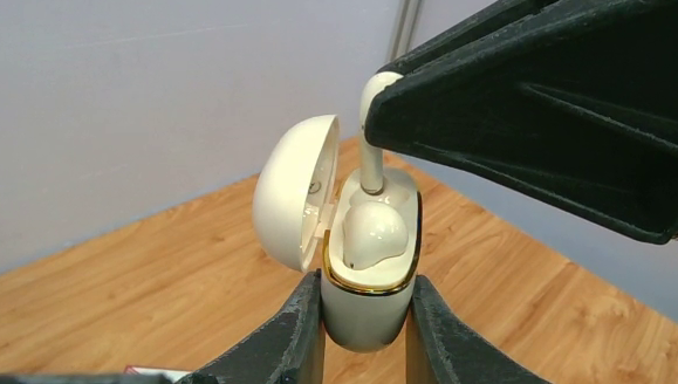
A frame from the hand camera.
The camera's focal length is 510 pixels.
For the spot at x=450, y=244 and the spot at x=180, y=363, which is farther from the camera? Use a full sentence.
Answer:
Measured from the camera, the farther of the spot at x=450, y=244 and the spot at x=180, y=363 is the spot at x=450, y=244.
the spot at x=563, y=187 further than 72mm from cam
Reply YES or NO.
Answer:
YES
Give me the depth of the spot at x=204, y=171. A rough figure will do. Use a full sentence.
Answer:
The spot at x=204, y=171 appears at a camera distance of 728mm.
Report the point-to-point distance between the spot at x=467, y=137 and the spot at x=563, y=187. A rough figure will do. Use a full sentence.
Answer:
Taking depth into account, the spot at x=467, y=137 and the spot at x=563, y=187 are 29mm apart.
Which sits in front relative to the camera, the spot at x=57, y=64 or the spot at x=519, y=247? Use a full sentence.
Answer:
For the spot at x=57, y=64 versus the spot at x=519, y=247, closer to the camera is the spot at x=57, y=64.
